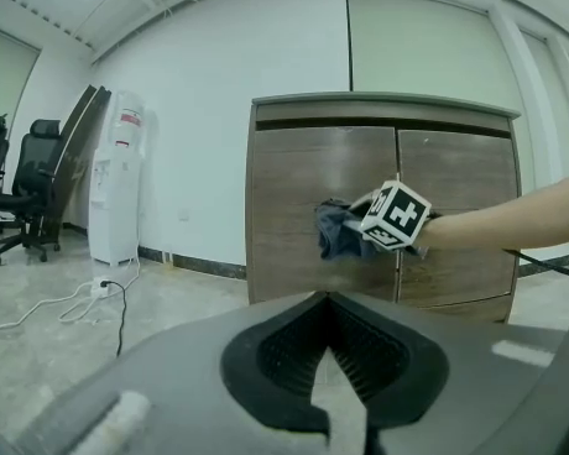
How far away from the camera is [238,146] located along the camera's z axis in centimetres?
107.0

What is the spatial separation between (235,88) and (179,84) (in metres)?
0.587

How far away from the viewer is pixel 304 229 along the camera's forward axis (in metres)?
0.445

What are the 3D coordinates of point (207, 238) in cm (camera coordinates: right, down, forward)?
(-49.4, 7.3, 119.2)

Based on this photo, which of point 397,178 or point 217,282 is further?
point 217,282

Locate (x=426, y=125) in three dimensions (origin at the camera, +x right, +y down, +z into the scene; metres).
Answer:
(0.343, -0.248, 0.331)

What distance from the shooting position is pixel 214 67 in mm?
1079

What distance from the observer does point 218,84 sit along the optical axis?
42.48 inches

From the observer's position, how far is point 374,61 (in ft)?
2.948

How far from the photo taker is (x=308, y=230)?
44.3cm

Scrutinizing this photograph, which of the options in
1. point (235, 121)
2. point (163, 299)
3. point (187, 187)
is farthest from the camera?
point (187, 187)

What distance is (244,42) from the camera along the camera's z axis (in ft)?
3.261

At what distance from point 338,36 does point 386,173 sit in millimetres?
1201

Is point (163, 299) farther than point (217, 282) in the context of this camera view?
No

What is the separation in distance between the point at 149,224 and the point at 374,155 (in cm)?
161.0

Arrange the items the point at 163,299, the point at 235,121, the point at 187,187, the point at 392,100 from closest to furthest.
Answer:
the point at 392,100, the point at 163,299, the point at 235,121, the point at 187,187

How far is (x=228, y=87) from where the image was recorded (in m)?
1.058

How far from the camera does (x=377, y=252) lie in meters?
0.402

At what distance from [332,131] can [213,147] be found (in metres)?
0.964

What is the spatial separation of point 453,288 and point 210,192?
49.32 inches

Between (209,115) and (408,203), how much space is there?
4.397 ft

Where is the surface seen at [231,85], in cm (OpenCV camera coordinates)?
(-39.4, -93.2, 104.9)

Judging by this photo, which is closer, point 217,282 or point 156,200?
point 217,282
